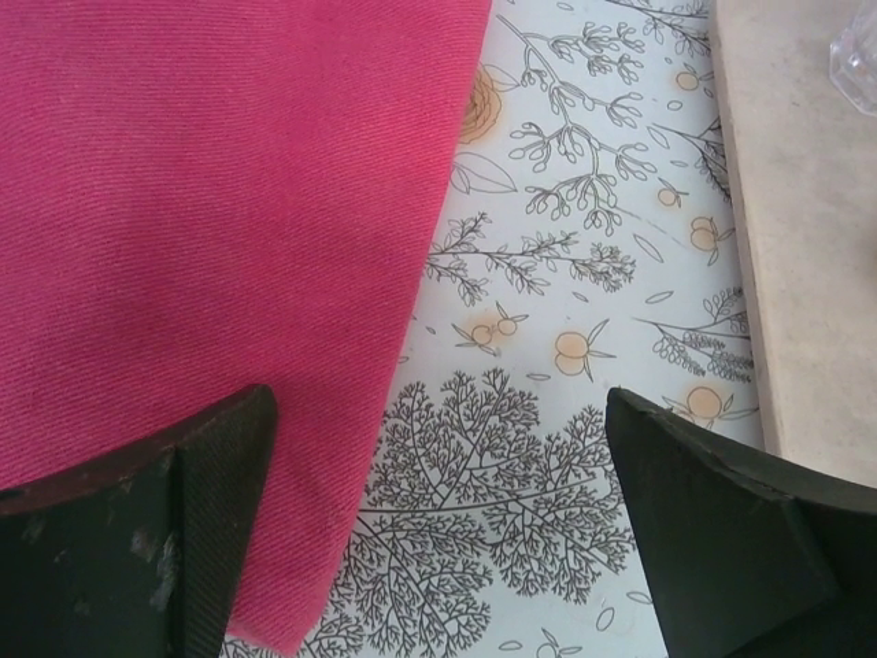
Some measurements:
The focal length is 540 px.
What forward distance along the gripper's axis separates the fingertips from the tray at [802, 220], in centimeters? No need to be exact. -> 8
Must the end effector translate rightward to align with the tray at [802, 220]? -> yep
